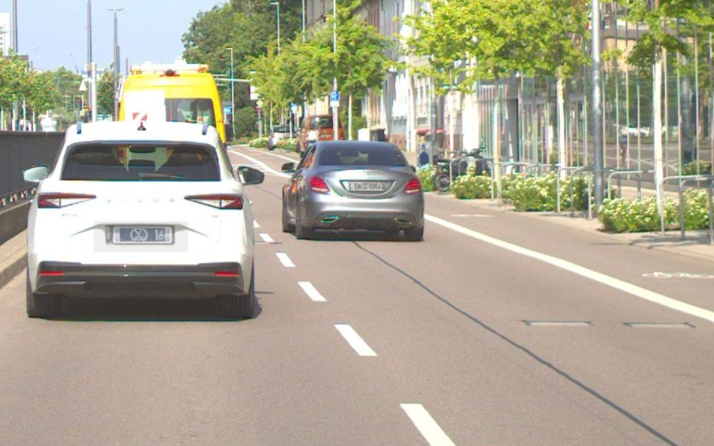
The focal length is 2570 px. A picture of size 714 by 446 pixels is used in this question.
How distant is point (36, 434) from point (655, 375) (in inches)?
197

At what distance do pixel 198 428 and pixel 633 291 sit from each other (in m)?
12.9

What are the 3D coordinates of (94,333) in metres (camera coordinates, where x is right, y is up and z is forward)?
(-1.97, -0.83, 19.20)

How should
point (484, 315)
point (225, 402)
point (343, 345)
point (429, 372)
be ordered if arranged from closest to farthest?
1. point (225, 402)
2. point (429, 372)
3. point (343, 345)
4. point (484, 315)

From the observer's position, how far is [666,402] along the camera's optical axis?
14838mm

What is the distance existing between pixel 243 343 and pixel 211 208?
3.72 ft

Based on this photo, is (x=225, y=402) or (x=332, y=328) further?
(x=332, y=328)

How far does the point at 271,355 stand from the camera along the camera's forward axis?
685 inches

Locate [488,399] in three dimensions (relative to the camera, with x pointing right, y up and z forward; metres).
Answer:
(0.75, -1.00, 14.86)

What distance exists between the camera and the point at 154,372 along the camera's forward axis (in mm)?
16091

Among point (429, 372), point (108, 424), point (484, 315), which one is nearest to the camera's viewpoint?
point (108, 424)

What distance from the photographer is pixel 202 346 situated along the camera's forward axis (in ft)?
59.2

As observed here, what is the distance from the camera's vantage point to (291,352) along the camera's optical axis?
17805 mm

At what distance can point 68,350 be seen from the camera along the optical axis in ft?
58.2

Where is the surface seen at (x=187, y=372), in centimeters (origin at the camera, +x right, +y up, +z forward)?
(-106, -93, 1616)

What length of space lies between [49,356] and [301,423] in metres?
4.17

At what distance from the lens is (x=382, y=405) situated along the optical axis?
14.4 m

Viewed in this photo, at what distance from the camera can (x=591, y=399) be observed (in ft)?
48.9

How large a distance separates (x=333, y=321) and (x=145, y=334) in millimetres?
1939

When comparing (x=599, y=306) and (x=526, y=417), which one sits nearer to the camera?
(x=526, y=417)

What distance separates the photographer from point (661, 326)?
2130 centimetres

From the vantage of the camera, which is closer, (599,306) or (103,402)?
(103,402)

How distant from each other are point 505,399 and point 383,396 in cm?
71
